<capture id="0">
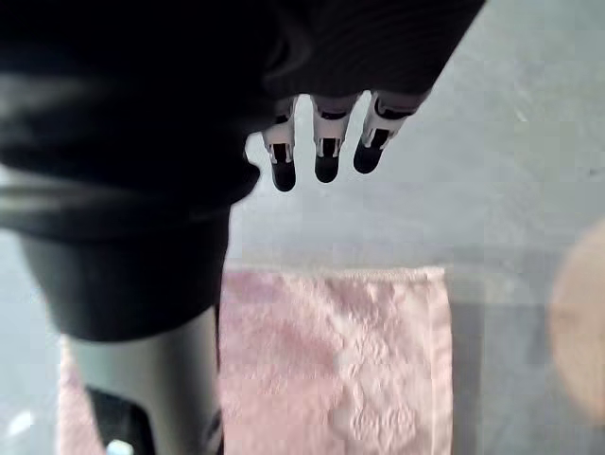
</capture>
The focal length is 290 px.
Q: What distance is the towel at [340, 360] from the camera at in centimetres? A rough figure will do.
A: Roughly 32 centimetres.
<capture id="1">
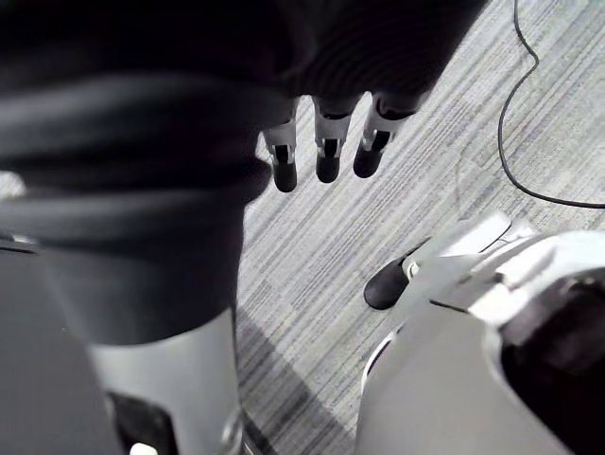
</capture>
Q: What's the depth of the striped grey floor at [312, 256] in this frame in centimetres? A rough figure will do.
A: The camera is 66 centimetres from the striped grey floor at [312, 256].
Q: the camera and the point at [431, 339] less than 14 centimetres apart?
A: yes
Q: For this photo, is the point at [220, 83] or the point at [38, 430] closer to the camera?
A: Closer: the point at [220, 83]
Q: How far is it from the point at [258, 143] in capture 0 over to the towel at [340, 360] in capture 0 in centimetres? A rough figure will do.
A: Just about 27 centimetres.
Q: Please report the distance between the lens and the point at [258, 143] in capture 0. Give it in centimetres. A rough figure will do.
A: Somewhere near 34 centimetres.
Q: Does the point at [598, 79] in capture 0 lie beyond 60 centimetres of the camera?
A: no
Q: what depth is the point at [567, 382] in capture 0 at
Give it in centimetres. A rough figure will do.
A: 32 centimetres or so.
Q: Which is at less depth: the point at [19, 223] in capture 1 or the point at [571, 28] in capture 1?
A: the point at [19, 223] in capture 1
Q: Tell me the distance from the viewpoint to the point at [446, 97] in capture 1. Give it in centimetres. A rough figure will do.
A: I'd estimate 61 centimetres.
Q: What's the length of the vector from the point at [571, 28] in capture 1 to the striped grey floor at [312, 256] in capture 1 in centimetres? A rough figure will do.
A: About 69 centimetres apart.
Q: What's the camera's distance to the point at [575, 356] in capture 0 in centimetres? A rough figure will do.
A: 33 centimetres.
